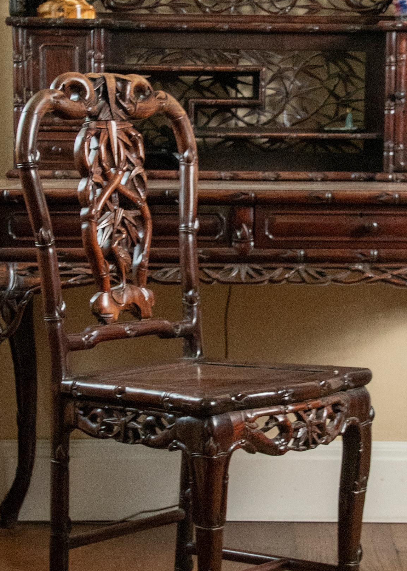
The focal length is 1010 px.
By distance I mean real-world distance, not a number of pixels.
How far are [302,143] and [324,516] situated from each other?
959 mm

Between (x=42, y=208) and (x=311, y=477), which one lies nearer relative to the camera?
(x=42, y=208)

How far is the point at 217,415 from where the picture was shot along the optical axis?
1.61m

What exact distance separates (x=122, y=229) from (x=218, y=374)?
322 millimetres

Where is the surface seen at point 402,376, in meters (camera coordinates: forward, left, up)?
(2.64, -0.52, -0.24)

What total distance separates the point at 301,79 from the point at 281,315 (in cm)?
61

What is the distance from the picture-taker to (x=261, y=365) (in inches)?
74.8

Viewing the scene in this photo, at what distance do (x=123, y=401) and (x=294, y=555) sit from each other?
34.5 inches

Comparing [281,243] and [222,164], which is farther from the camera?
[222,164]

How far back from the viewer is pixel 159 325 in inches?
75.8

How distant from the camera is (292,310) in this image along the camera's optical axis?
8.66ft

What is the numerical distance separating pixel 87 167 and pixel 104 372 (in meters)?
0.37

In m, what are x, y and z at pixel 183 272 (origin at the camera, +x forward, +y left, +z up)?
(2.01, 0.04, 0.03)

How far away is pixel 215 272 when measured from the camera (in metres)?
2.10

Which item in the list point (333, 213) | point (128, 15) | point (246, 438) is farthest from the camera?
point (128, 15)

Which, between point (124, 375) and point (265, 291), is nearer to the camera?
point (124, 375)

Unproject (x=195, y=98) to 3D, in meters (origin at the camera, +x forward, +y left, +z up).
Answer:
(2.42, 0.02, 0.45)

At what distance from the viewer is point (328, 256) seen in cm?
206

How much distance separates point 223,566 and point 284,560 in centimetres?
49

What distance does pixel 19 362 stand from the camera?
252 cm

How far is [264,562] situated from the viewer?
192 cm

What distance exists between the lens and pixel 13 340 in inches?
98.7

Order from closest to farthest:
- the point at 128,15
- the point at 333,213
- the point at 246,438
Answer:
the point at 246,438, the point at 333,213, the point at 128,15
